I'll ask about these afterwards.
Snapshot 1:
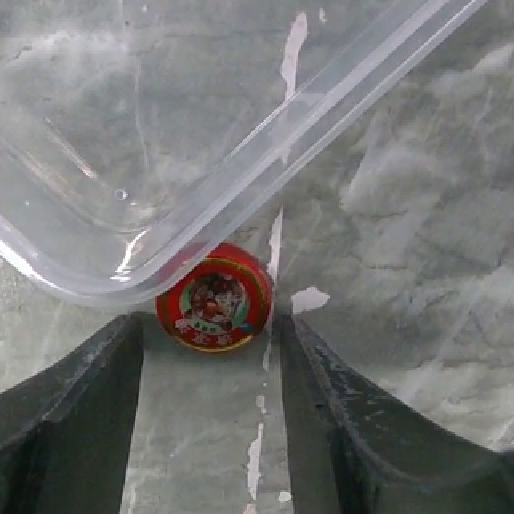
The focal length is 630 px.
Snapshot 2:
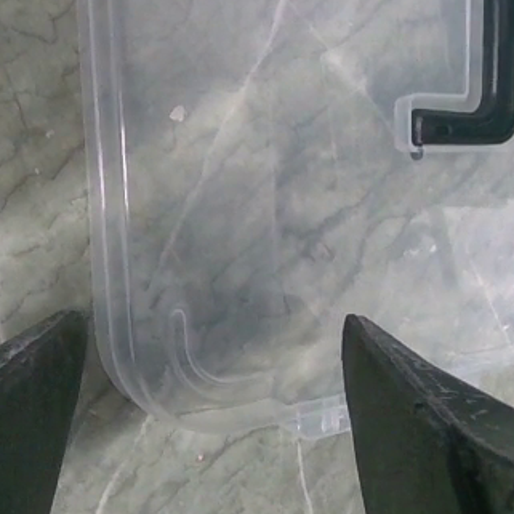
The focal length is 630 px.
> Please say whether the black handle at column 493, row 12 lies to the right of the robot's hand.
Yes.
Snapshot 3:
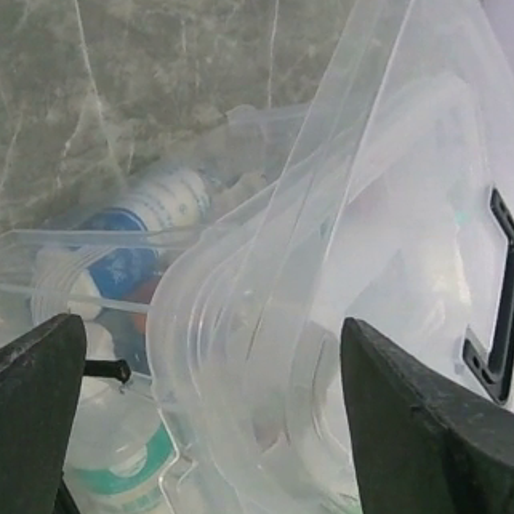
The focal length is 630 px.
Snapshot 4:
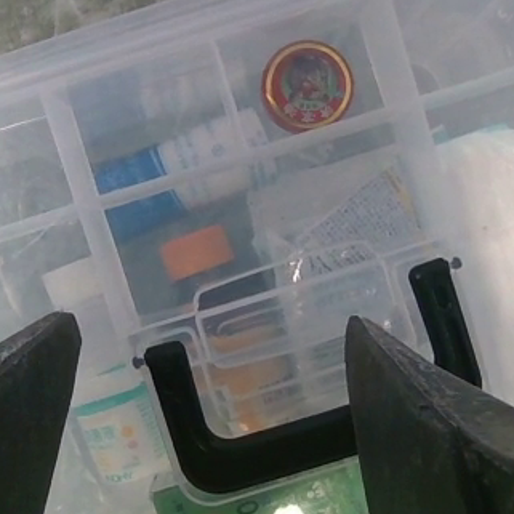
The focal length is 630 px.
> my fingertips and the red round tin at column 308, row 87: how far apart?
6.9 centimetres.
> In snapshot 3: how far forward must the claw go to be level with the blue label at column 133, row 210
10.4 centimetres.
